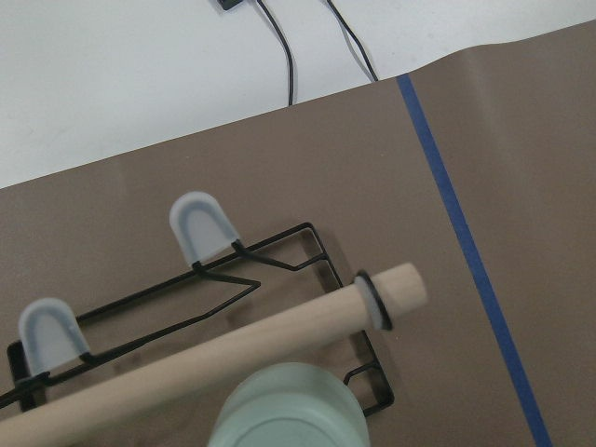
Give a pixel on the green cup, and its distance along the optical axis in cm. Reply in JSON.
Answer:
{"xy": [284, 410], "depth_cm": 14.3}

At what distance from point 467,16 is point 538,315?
33.6cm

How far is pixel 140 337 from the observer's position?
305 mm

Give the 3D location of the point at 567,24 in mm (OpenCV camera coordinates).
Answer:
(289, -215, 460)

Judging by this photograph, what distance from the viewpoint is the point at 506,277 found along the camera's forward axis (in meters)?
0.302

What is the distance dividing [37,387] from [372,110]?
0.313 meters

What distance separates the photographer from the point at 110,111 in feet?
1.507

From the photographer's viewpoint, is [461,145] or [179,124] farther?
[179,124]

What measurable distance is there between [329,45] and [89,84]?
0.861ft

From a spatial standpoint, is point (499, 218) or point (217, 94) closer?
point (499, 218)

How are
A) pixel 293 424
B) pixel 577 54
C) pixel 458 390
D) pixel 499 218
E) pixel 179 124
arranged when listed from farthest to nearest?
1. pixel 179 124
2. pixel 577 54
3. pixel 499 218
4. pixel 458 390
5. pixel 293 424

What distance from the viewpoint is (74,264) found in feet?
1.054

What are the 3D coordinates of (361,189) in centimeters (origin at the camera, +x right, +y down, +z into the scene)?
(4.7, -2.7, 32.1)

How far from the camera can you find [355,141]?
32.9cm

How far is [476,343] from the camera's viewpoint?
0.294 m

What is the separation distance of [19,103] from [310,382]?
0.471 metres

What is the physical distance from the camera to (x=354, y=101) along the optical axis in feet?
1.101

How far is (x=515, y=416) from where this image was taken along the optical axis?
282 millimetres
